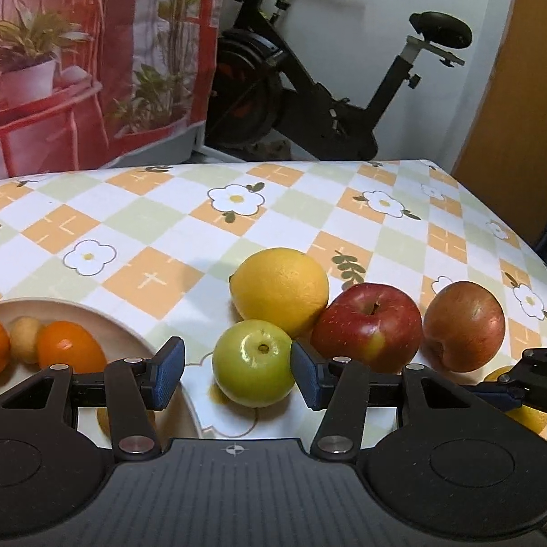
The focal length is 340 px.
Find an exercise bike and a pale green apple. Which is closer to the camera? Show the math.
Exercise bike: pixel (250, 102), depth ≈ 118.2 cm
Pale green apple: pixel (250, 356), depth ≈ 15.9 cm
Comparison: 15.9 < 118.2
Closer: pale green apple
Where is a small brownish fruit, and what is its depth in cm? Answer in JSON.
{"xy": [463, 324], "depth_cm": 18.4}
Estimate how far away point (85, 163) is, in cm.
82.2
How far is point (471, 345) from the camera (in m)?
0.178
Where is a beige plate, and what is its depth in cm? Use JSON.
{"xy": [175, 421], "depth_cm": 15.5}
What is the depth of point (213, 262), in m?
0.265
